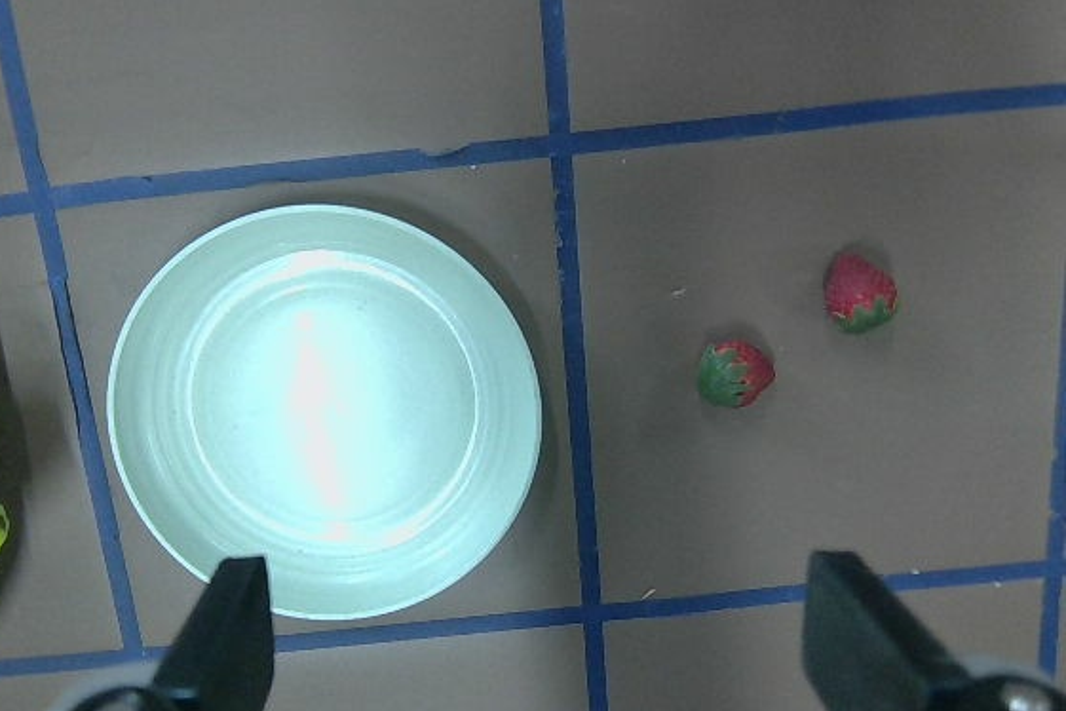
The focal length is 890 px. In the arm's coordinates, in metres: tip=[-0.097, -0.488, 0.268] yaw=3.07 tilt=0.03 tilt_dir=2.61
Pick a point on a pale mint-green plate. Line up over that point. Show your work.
Pale mint-green plate: pixel (325, 409)
Going straight down, the gripper lands at: (497, 325)
Offset right in the image ≈ -0.082 m
Offset up in the image ≈ -0.042 m
Image right, in the arm's axes = (cos(yaw), sin(yaw)) = (cos(3.07), sin(3.07)) = (-0.997, 0.072)
Image up, in the arm's axes = (-sin(yaw), cos(yaw)) = (-0.072, -0.997)
Move = offset right × image right + offset up × image up = -0.082 × (-0.997, 0.072) + (-0.042) × (-0.072, -0.997) = (0.085, 0.036) m
New position = tip + move = (-0.097, -0.488) + (0.085, 0.036) = (-0.012, -0.452) m
Distance to move = √(0.085² + 0.036²) = 0.092 m
Already lined up (within 0.02 m)? 0.092 ≥ 0.02, so no
